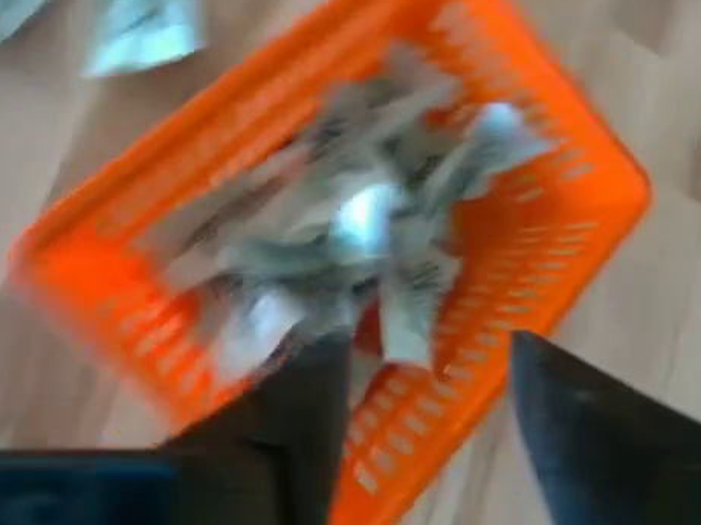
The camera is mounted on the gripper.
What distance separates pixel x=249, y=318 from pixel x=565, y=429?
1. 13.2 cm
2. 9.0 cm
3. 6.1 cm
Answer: 2.
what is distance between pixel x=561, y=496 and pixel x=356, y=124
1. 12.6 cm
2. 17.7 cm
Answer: 1.
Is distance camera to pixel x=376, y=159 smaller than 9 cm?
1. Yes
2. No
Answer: 2.
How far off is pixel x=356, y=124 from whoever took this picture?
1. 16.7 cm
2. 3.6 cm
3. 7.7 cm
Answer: 1.
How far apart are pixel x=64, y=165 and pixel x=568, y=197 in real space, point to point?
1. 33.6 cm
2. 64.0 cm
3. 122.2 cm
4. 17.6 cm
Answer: 4.
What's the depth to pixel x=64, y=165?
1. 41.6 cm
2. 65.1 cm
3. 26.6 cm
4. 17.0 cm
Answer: 4.
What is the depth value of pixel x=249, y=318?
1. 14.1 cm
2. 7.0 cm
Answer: 1.
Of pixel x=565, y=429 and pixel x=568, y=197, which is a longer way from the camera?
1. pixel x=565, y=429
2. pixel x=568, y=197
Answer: 2.
